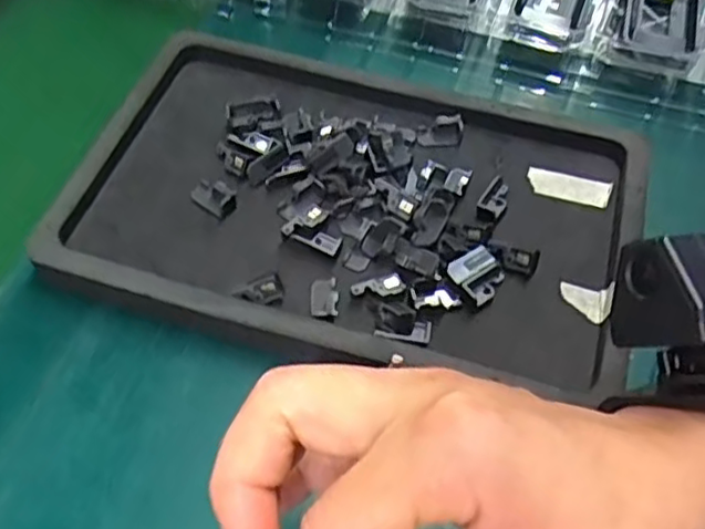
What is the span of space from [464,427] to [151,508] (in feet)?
0.50

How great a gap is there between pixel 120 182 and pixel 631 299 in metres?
0.23

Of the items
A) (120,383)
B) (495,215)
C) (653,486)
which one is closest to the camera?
(653,486)

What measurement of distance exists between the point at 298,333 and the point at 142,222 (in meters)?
0.09

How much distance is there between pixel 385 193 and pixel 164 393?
0.412ft

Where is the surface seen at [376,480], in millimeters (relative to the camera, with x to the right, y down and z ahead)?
(5, 48, 159)

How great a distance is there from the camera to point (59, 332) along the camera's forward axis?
11.74 inches

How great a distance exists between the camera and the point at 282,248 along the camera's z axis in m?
0.31

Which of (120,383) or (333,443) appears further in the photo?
(120,383)

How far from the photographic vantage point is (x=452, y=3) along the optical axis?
15.53 inches

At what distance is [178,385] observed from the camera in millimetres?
288

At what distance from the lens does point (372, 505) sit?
157mm

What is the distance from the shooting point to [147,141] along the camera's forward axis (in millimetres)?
340

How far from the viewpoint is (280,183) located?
32.5 cm

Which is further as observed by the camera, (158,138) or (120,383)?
(158,138)

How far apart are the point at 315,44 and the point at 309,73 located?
62mm

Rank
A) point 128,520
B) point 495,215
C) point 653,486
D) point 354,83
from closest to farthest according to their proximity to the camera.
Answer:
1. point 653,486
2. point 128,520
3. point 495,215
4. point 354,83

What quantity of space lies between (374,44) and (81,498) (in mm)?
270

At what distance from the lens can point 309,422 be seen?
0.573 ft

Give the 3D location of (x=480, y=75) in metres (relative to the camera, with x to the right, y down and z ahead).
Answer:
(0.070, -0.103, 0.390)

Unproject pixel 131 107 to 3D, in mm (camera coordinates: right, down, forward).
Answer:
(-105, -74, 339)

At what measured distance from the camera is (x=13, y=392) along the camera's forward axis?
11.14 inches

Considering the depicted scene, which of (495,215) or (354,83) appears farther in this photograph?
(354,83)
